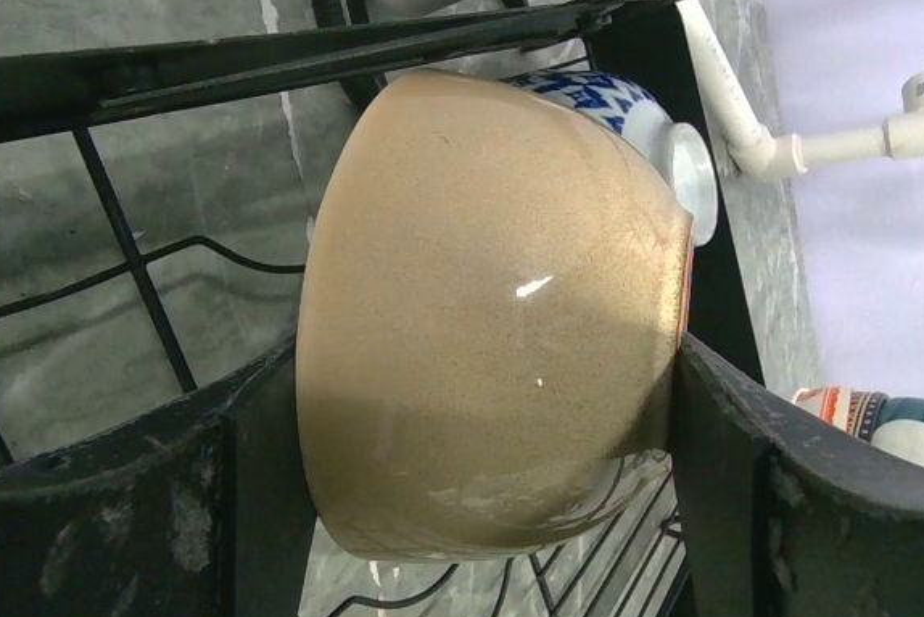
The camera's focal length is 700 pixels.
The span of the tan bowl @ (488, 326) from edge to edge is 6.6cm.
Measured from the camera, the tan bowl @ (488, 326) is 11.5cm away.
